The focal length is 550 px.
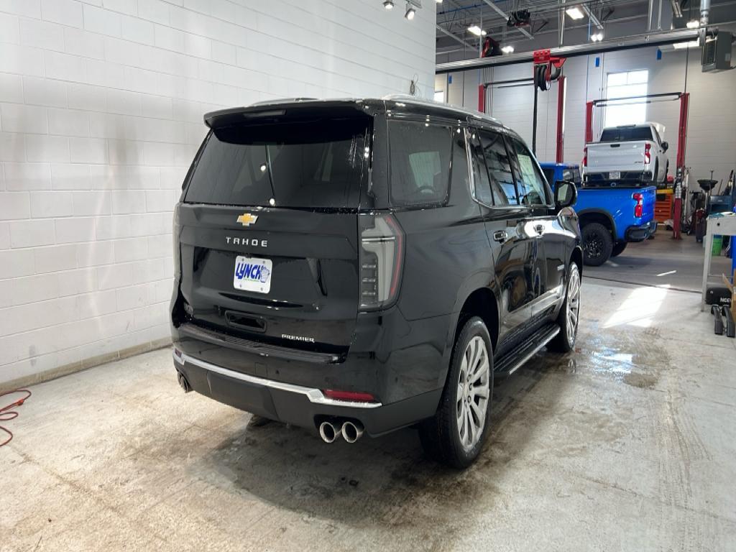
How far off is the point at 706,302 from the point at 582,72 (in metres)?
14.5

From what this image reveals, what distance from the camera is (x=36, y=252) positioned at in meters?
3.89

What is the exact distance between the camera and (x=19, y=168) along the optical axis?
147 inches

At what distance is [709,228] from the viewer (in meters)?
5.73

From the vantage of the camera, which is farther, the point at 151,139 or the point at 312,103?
the point at 151,139

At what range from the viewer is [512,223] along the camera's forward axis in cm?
313

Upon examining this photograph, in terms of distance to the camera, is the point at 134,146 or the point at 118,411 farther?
the point at 134,146

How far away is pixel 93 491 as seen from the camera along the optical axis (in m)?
2.57

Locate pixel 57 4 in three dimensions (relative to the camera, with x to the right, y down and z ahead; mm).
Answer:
(-2197, -1922, 3867)

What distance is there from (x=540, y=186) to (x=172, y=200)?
10.3ft

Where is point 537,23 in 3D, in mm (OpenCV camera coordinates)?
(5501, -8176, 17672)

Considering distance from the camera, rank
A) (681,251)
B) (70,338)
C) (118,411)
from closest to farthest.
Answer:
(118,411)
(70,338)
(681,251)

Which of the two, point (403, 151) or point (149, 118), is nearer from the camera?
point (403, 151)

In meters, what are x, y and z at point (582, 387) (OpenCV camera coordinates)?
(1.51, 0.78, 3.83)

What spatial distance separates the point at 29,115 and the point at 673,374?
5010 millimetres

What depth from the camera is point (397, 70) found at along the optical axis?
7.95 metres

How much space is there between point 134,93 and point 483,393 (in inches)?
143

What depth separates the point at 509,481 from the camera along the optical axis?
2611 millimetres

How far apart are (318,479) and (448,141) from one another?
5.82ft

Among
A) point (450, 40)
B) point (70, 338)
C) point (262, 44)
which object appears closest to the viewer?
point (70, 338)

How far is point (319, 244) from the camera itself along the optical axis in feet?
6.97

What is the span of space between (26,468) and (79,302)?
168 centimetres

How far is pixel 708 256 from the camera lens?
6.01m
